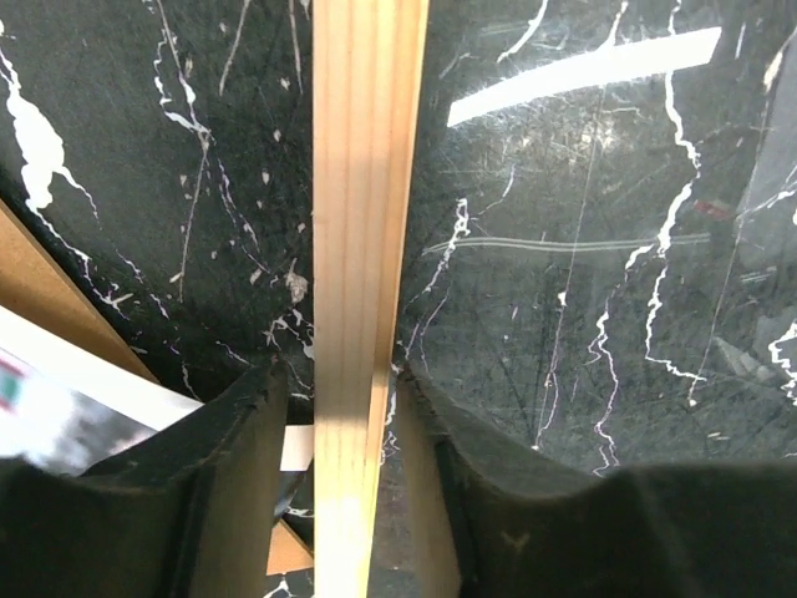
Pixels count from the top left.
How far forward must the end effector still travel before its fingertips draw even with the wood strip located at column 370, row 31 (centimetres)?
2.1
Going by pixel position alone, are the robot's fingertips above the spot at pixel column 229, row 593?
yes
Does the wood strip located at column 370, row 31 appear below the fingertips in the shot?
no
